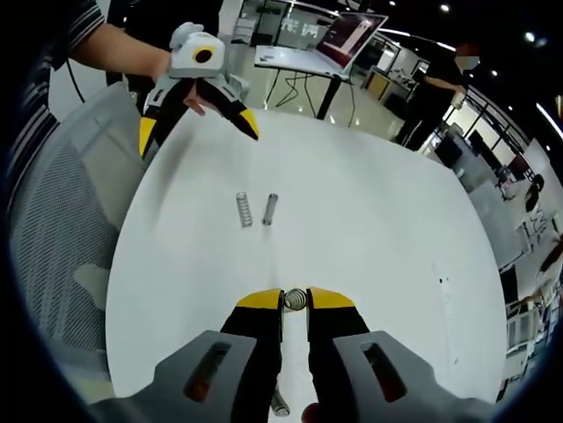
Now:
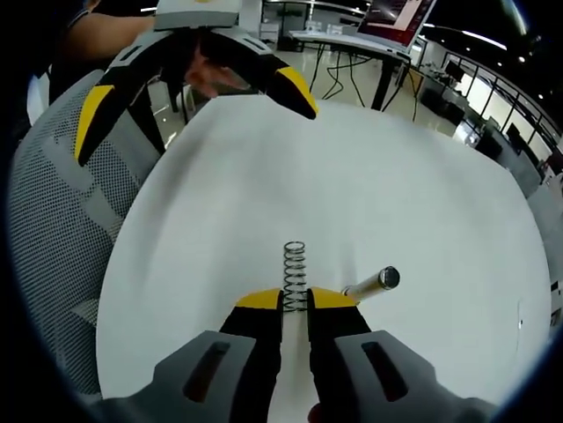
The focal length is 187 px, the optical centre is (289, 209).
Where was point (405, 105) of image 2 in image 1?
[366, 108]
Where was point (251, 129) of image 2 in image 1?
[220, 135]
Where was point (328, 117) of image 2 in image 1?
[273, 127]
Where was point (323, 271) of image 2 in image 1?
[255, 211]
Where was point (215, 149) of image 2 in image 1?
[198, 148]
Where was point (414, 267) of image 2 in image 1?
[311, 215]
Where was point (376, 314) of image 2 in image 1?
[283, 234]
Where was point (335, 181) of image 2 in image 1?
[268, 168]
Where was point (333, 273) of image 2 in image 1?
[261, 212]
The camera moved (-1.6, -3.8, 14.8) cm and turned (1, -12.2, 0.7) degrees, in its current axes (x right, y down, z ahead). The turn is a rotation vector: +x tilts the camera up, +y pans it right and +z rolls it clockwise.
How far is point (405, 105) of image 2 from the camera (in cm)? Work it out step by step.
In image 1: (366, 108)
Lens distortion: too large to triangulate
Depth ≈ 271.7 cm
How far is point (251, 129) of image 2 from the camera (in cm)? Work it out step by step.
In image 1: (220, 135)
Lens distortion: too large to triangulate
Depth ≈ 24.4 cm
